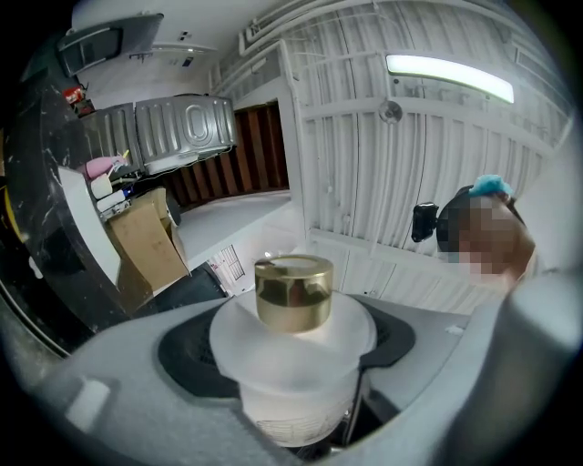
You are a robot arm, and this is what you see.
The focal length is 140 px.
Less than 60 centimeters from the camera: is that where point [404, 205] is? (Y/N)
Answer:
N
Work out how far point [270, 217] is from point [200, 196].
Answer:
approx. 153.6 centimeters
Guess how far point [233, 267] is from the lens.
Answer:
approx. 812.4 centimeters
